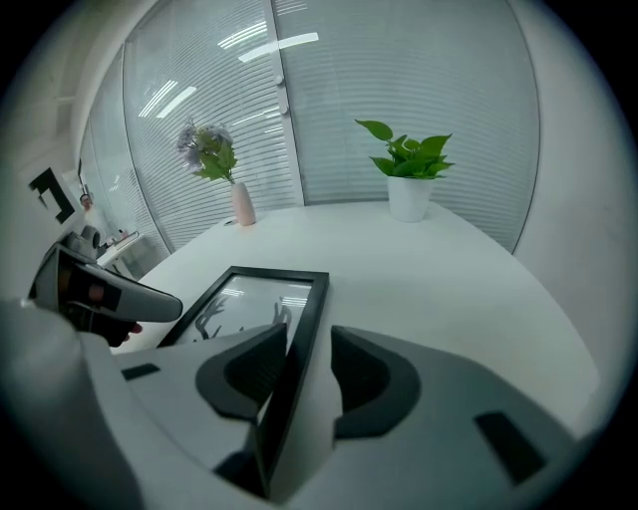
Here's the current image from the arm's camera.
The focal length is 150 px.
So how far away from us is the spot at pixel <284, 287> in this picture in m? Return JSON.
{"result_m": 0.171}
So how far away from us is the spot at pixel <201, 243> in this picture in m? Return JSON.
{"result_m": 0.364}
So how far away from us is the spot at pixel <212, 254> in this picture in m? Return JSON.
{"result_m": 0.293}
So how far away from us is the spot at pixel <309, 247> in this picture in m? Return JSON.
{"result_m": 0.260}
